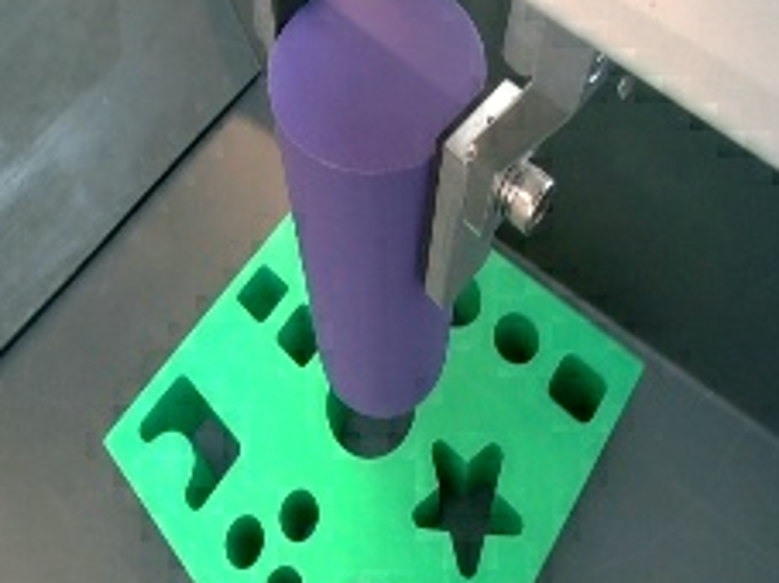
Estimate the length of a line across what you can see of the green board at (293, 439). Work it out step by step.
True size ≈ 23.9 cm
Endpoints: (161, 371), (539, 567)
Size in pixels = √((539 − 161)² + (567 − 371)²) = 426 px
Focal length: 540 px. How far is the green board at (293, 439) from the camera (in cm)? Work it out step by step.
Depth = focal length × true size ÷ size in pixels = 540 × 23.9 ÷ 426 = 30.3 cm
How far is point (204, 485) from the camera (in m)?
0.33
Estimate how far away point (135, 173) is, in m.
0.47
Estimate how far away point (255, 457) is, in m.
0.31
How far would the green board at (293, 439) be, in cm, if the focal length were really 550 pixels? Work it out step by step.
Depth = focal length × true size ÷ size in pixels = 550 × 23.9 ÷ 426 = 30.9 cm
